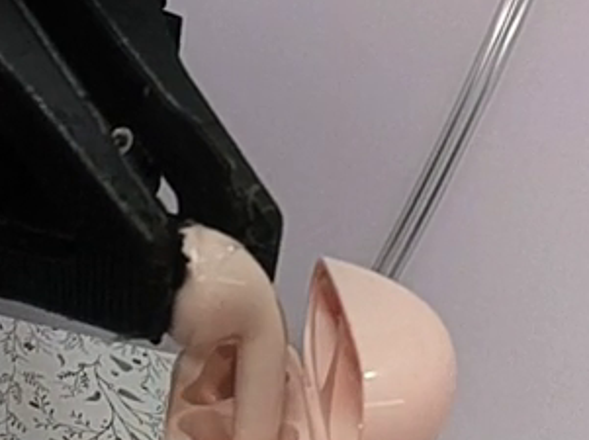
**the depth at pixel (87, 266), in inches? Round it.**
It's roughly 3 in from the lens.

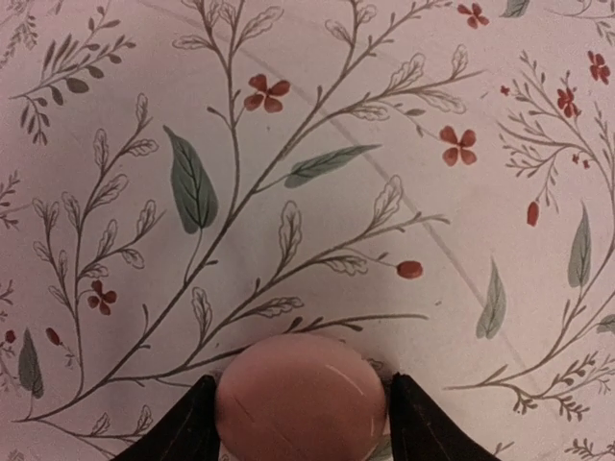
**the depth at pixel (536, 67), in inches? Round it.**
It's roughly 4 in from the lens.

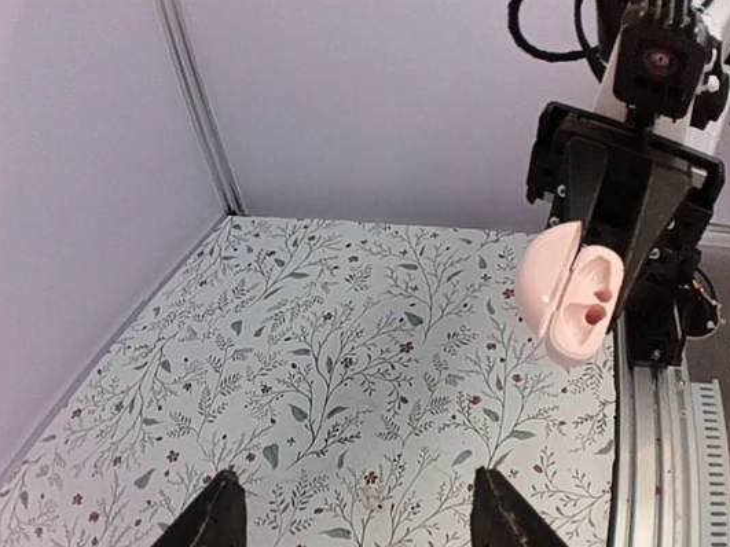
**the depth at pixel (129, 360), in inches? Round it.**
It's roughly 25 in from the lens.

